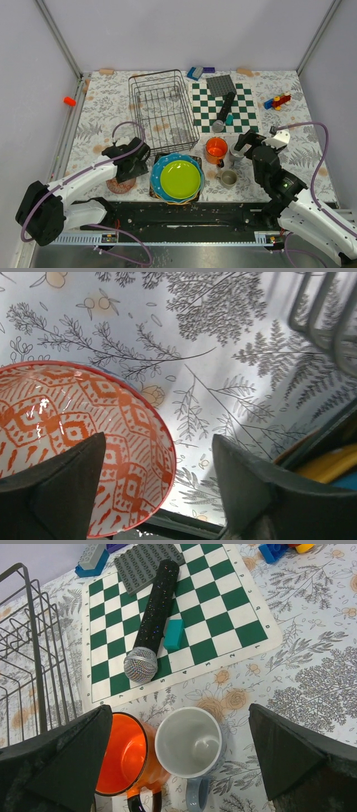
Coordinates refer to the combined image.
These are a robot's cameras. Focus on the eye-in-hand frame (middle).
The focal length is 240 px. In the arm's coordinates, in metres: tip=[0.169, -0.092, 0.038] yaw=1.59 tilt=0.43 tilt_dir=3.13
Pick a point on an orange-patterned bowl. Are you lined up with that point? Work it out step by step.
Orange-patterned bowl: pixel (52, 434)
Where the gripper would land: (157, 438)
Offset right in the picture ≈ -0.074 m
Offset up in the picture ≈ -0.008 m
Picture right, in the arm's axes = (cos(yaw), sin(yaw)) = (cos(1.59), sin(1.59)) = (-0.019, 1.000)
Picture up, in the arm's axes = (-sin(yaw), cos(yaw)) = (-1.000, -0.019)
Move = offset right · picture right + offset up · picture up = -0.074 · (-0.019, 1.000) + (-0.008) · (-1.000, -0.019) = (0.009, -0.074) m
Target = tip + move = (0.169, -0.092) + (0.009, -0.074) = (0.178, -0.166) m
Distance to move = √(0.009² + (-0.074)²) = 0.075 m
Lined up (within 0.02 m)? 0.075 ≥ 0.02, so no
